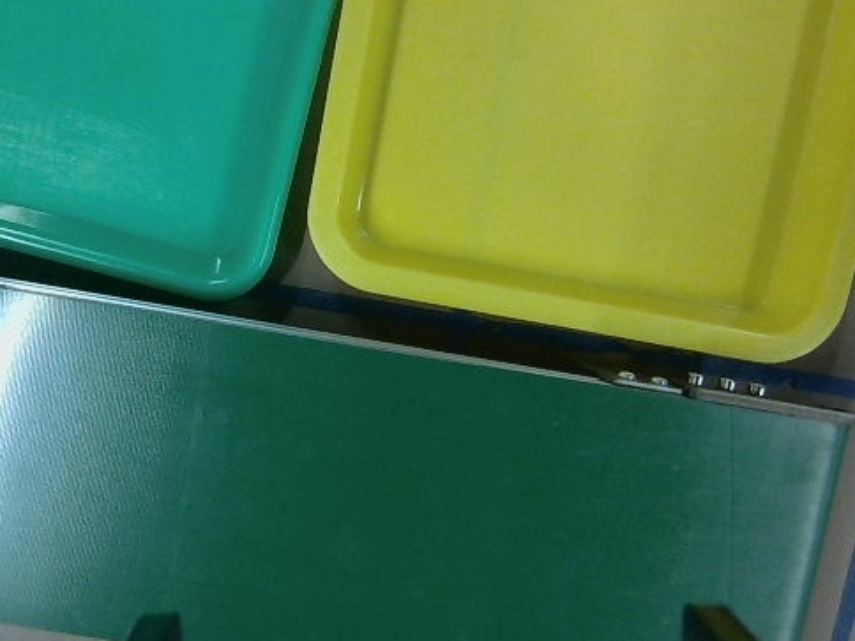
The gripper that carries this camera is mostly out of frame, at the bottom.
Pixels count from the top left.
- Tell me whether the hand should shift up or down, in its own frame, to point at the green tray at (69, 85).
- Up.
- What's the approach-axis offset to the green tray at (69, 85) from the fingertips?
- Approx. 26.4 centimetres.
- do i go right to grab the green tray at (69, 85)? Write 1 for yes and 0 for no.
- 0
